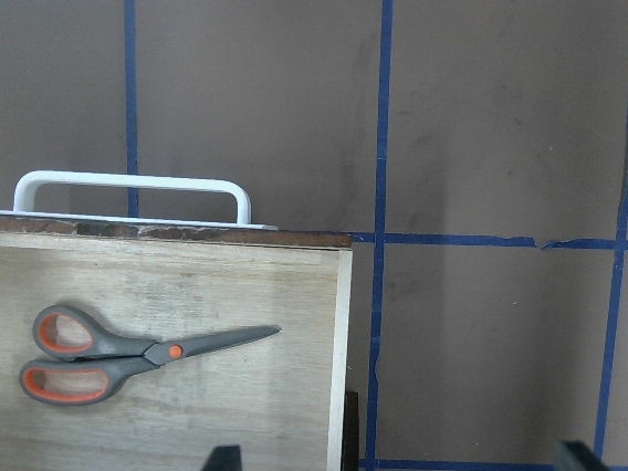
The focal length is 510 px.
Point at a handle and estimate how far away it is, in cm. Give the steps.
Pixel: (50, 381)
Edges: (88, 362), (89, 403)
Span in pixels = sqrt((89 - 88)^2 + (403 - 362)^2) = 41 px
Physical span ≈ 3.2 cm
Depth = focal length * physical span / span in pixels = 510 * 3.2 / 41 = 39.8 cm
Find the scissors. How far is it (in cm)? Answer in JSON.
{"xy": [96, 359], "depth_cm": 38.9}
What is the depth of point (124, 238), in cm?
33.8
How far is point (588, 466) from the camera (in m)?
0.13
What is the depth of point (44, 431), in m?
0.40
